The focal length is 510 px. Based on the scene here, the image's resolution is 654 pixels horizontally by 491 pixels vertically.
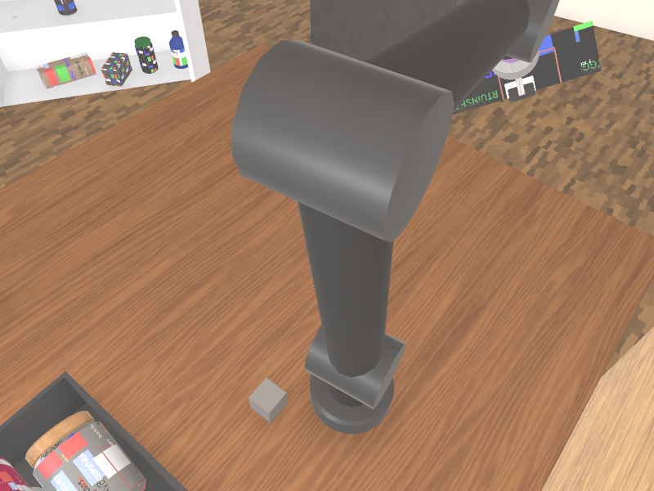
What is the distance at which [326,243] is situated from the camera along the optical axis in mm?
299

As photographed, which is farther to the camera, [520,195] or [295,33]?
[295,33]

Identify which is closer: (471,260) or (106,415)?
(106,415)

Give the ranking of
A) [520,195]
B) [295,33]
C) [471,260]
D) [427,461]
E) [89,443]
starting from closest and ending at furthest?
[89,443] → [427,461] → [471,260] → [520,195] → [295,33]

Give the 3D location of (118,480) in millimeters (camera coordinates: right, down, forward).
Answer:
(-207, 233, 503)

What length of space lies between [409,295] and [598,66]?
41.0cm

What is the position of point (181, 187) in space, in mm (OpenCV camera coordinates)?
(-248, -98, 864)

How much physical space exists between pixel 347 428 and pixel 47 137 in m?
1.826

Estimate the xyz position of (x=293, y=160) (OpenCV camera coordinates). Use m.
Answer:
(-0.016, -0.039, 0.235)

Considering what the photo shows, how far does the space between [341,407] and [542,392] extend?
0.264 m

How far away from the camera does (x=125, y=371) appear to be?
2.144ft

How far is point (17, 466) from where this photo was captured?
57.6cm

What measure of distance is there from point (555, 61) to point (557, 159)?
131.5 cm

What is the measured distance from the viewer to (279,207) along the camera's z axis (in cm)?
84.1

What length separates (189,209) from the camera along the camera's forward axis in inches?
32.79

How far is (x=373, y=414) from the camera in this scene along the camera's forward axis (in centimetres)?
59.0

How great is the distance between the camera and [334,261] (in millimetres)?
314

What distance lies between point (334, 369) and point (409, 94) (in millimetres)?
366

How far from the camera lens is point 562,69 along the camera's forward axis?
2.346 ft

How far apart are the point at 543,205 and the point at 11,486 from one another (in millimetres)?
814

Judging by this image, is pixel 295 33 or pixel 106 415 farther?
pixel 295 33

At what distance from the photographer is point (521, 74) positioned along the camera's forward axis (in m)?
0.663

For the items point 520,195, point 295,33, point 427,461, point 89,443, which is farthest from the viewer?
point 295,33
